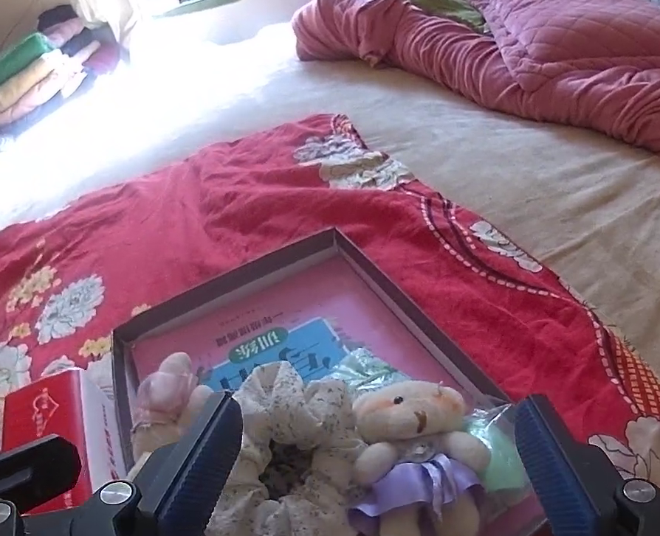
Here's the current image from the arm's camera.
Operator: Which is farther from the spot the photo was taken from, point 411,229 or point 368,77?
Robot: Point 368,77 lies farther out.
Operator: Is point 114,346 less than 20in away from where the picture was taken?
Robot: yep
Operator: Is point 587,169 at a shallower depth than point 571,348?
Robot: nope
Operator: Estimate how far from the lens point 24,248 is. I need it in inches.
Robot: It's 23.1in away.
